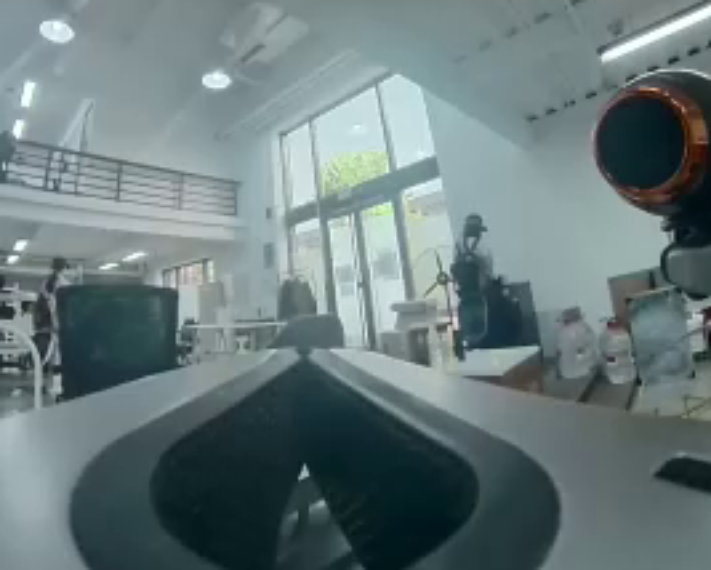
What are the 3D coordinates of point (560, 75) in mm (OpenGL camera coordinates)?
(2068, 1895, -3334)

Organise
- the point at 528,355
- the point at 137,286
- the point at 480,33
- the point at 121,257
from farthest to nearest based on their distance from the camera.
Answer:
the point at 121,257
the point at 480,33
the point at 528,355
the point at 137,286

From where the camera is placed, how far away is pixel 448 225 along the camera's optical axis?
550.0 cm

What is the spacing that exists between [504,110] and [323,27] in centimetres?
257.4

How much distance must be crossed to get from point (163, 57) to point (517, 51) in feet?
17.880

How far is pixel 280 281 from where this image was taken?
756.5 cm

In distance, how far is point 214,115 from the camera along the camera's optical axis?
716.5cm

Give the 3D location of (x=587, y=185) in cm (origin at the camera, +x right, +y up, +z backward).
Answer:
(263.2, 97.8, -415.5)

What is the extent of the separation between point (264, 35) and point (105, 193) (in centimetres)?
376.0

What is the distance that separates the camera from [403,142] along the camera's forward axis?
19.006 feet

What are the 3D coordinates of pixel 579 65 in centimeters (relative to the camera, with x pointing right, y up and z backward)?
(219.3, 191.8, -316.0)

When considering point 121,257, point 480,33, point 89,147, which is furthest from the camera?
point 121,257

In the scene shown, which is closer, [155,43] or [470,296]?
[470,296]

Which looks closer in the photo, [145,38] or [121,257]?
[145,38]

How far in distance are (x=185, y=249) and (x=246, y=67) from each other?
3.620 m

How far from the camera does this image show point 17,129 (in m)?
4.901

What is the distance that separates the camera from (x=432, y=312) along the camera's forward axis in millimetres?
5277

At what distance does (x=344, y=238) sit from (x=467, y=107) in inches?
152.69

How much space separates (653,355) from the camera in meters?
3.415

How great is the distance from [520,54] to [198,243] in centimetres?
648.7

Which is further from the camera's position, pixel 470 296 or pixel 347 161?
pixel 347 161

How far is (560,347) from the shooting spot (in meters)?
3.936

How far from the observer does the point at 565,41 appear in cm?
239.1
